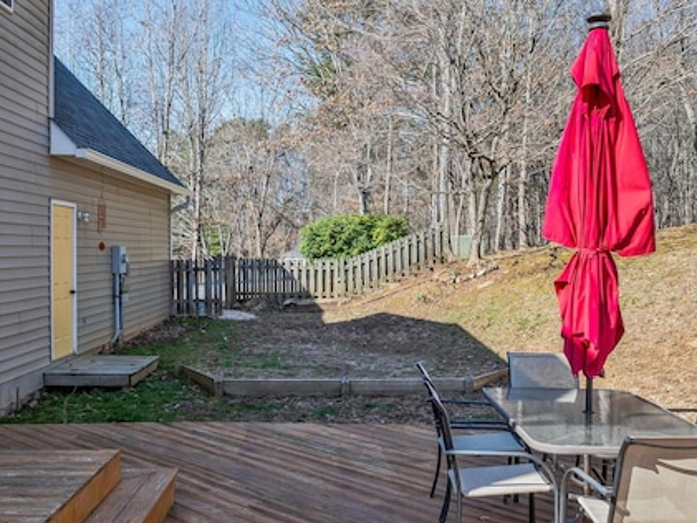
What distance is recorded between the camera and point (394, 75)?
38.3ft

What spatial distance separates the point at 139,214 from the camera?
35.6 feet

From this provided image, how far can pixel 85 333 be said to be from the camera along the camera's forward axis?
8.39 metres

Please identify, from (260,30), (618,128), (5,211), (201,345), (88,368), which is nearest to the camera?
(618,128)

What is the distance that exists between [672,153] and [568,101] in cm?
1171

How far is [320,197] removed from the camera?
2473 centimetres

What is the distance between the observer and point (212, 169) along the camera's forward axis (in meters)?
23.0

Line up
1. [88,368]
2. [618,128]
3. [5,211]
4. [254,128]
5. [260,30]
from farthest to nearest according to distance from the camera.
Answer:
[254,128]
[260,30]
[88,368]
[5,211]
[618,128]

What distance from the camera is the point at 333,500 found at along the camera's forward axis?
3.78 meters

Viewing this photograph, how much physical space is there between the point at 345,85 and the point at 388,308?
5124 millimetres

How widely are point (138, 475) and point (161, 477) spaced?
156mm

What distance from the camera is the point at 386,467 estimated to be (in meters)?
4.36

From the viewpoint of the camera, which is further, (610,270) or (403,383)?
(403,383)

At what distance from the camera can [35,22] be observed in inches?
277

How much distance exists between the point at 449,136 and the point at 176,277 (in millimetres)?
6242

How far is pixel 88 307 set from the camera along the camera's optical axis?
8.48 meters

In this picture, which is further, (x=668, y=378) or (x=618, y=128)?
(x=668, y=378)

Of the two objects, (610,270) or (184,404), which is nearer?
(610,270)

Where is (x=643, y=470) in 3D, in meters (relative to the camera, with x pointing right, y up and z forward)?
(1.17, -0.83, 2.61)

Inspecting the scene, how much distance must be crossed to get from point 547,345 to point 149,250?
22.8 feet

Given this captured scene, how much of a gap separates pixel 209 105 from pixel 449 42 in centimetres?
1100

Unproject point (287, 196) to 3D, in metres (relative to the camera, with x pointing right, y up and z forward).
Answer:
(-2.42, 2.58, 24.67)

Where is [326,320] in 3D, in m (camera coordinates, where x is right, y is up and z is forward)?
(-0.44, -1.17, 12.83)
